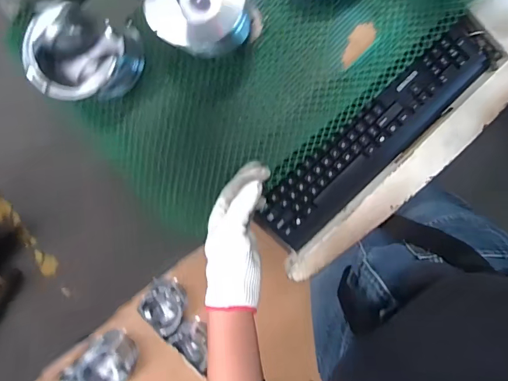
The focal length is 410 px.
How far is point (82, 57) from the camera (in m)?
0.483
